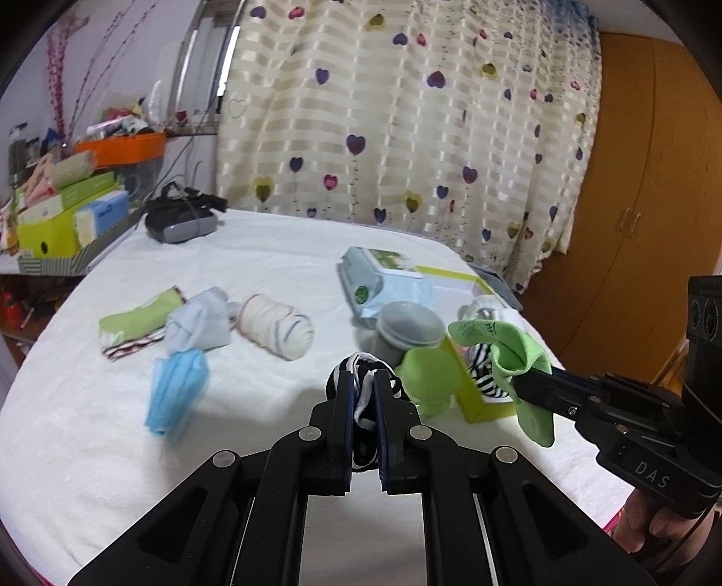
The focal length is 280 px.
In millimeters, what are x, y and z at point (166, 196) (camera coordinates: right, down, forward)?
(-350, -199, 384)

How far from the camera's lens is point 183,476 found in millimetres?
143

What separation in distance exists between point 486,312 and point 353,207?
61.9 centimetres

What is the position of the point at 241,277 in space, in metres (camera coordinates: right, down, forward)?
(-0.169, -0.041, 0.369)

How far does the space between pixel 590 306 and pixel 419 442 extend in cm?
112.3

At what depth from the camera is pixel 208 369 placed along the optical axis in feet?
0.73

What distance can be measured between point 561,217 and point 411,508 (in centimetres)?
115.2

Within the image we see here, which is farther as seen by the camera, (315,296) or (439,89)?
(439,89)

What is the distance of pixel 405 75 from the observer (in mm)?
570

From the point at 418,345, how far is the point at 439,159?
2.436 ft

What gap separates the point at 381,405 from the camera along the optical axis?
9.2 centimetres

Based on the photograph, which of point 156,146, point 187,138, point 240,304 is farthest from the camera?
point 187,138

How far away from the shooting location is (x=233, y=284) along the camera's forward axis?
0.35m

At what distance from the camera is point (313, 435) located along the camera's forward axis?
76 mm

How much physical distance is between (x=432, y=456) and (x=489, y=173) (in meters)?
1.02

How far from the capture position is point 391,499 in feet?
0.56

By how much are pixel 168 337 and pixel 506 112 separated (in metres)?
1.10

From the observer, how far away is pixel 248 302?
0.27 m

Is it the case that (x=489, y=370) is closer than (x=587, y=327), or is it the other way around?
(x=489, y=370)

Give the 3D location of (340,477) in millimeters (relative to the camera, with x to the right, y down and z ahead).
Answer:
(-5, 47, 66)

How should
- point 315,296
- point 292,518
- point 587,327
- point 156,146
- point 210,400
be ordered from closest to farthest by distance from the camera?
point 292,518 < point 210,400 < point 315,296 < point 156,146 < point 587,327

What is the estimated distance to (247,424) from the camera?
0.651 feet

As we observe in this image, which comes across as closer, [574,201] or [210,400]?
[210,400]
